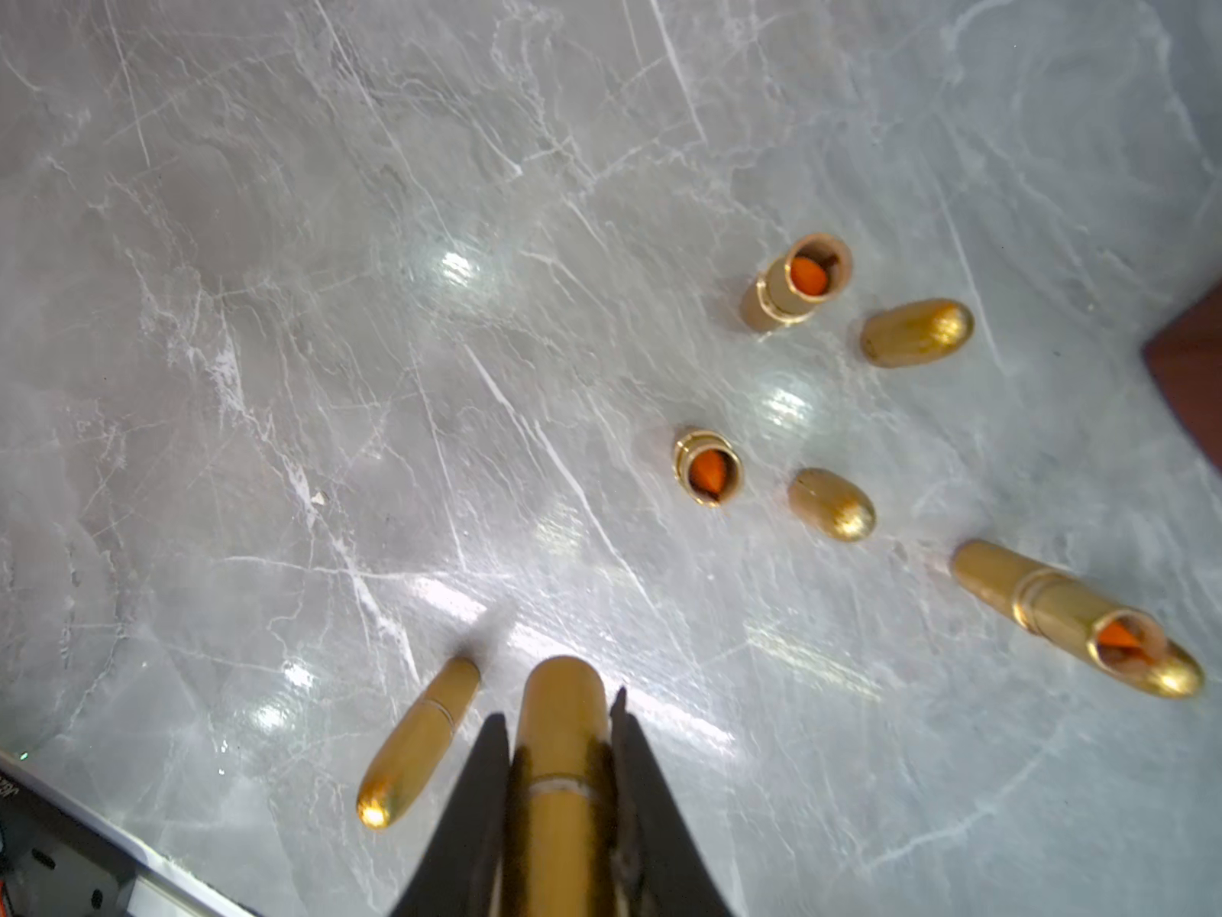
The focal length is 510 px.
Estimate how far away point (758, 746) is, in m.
0.20
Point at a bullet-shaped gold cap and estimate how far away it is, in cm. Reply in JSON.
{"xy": [406, 759], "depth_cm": 16.4}
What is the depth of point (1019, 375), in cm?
17.6
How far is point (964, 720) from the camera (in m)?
0.19
